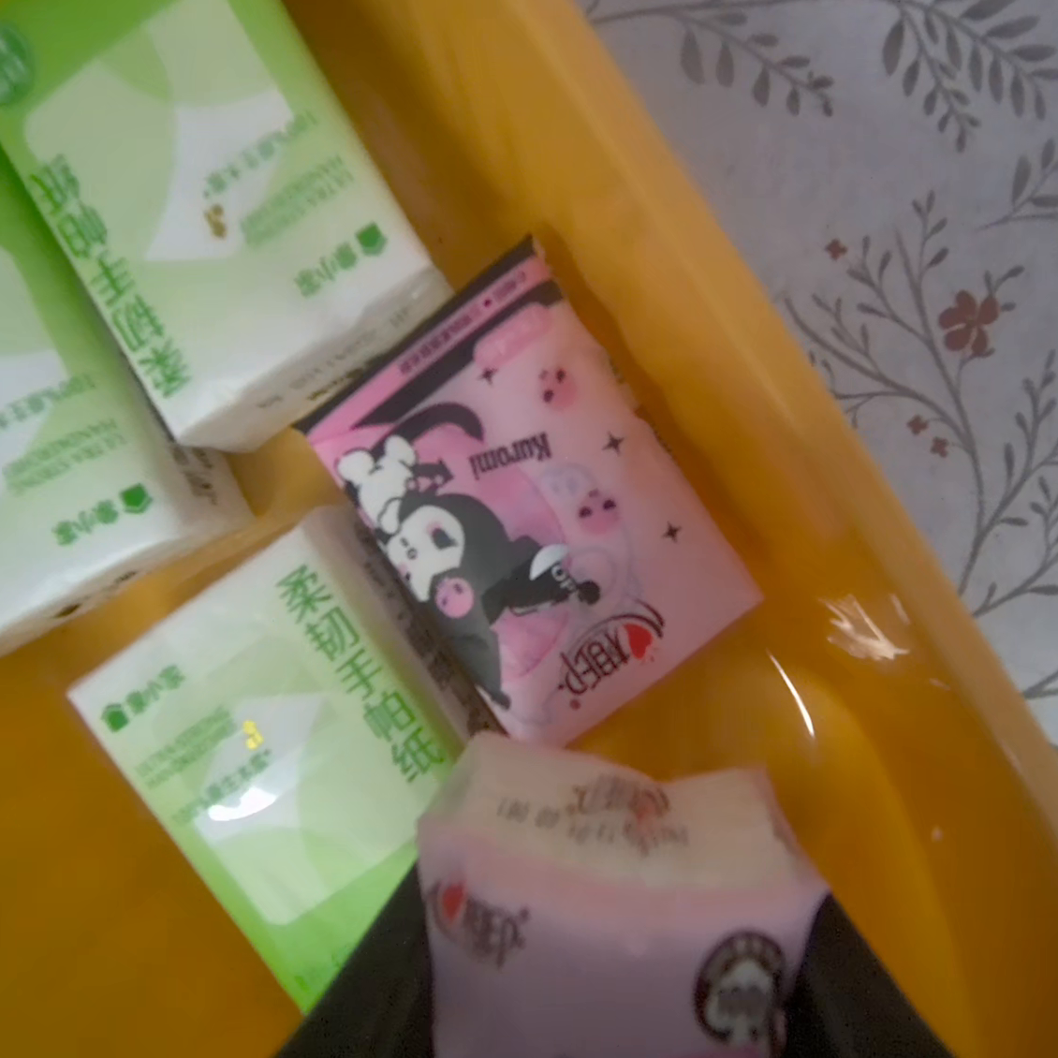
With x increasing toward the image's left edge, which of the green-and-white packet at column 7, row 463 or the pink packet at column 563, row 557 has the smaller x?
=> the pink packet
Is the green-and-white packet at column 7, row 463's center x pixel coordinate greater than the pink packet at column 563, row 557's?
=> no
